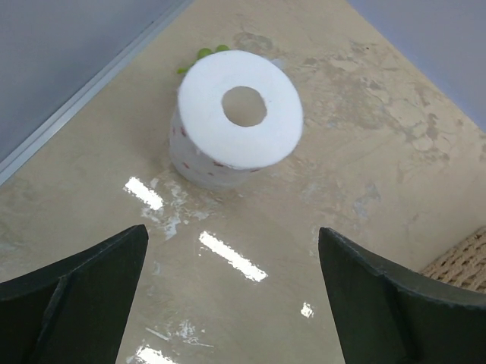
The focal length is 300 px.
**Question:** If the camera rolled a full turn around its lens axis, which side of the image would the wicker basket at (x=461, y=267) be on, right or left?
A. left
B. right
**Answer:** B.

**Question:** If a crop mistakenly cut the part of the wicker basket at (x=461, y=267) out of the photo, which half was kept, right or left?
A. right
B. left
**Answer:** B.

